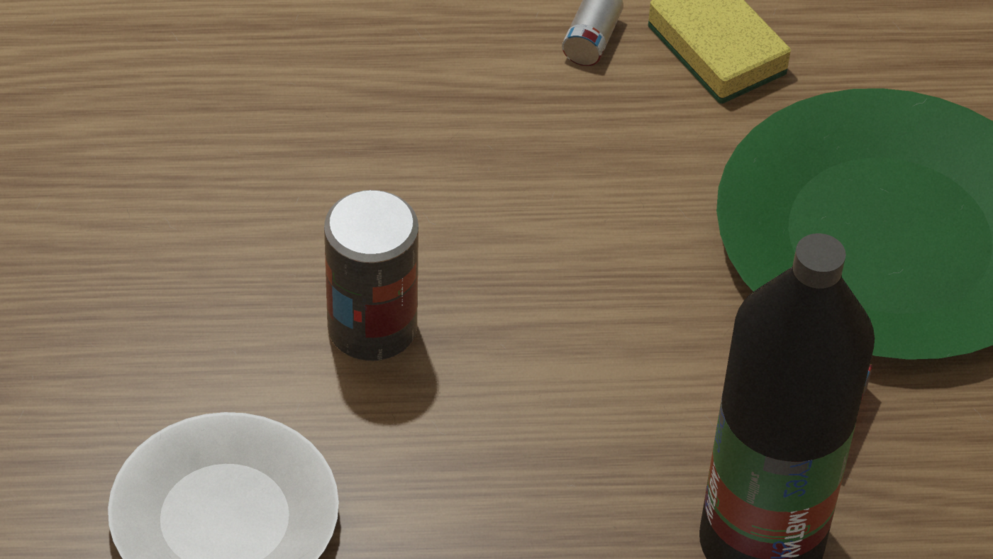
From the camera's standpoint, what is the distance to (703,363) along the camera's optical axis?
1.856 metres

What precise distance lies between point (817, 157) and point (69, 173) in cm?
58.1

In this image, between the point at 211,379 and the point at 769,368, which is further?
the point at 211,379

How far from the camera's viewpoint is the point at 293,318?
1.871 m

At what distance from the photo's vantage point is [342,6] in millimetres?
2076

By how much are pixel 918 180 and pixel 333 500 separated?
54.5 cm

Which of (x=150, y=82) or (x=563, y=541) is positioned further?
(x=150, y=82)

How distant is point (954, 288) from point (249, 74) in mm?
581

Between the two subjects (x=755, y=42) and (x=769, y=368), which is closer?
(x=769, y=368)

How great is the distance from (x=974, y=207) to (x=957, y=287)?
0.083m

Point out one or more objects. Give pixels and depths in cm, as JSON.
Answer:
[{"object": "plate", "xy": [879, 206], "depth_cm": 195.3}]

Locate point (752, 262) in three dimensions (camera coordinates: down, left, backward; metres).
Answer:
(-0.012, -0.192, -1.896)

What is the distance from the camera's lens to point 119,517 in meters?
1.737

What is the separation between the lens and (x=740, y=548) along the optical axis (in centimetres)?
170.4

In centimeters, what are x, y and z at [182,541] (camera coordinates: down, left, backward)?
(18.0, 21.6, -174.0)

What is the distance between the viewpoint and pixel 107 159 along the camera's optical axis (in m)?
1.963

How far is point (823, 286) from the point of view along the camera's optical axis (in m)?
1.522

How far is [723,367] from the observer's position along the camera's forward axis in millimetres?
1855
